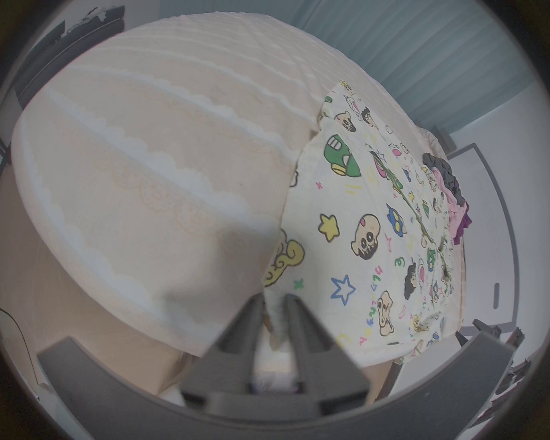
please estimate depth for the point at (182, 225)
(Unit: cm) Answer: 8.2
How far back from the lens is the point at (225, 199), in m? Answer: 0.097
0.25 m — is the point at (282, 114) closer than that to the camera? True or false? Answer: True
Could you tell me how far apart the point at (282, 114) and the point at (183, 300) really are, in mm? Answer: 187
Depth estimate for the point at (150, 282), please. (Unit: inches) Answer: 2.6
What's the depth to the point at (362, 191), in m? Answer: 0.141
